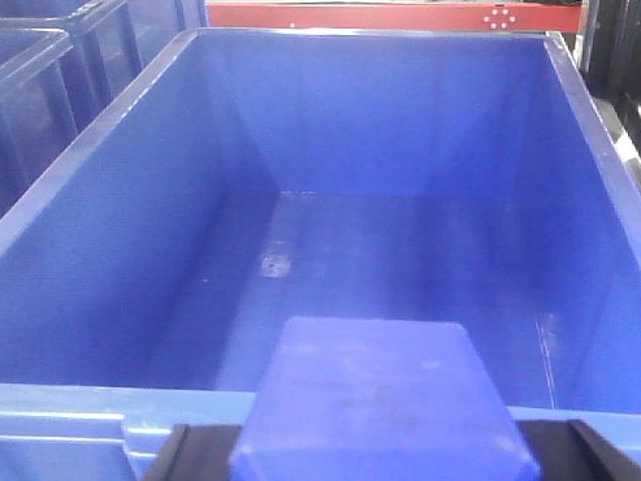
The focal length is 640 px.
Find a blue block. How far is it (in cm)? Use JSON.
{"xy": [385, 473], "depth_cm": 7.6}
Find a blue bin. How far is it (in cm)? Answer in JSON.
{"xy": [272, 178], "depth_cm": 68.4}
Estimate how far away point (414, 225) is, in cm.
64.5
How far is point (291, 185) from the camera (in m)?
0.688
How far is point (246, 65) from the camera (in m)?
0.621
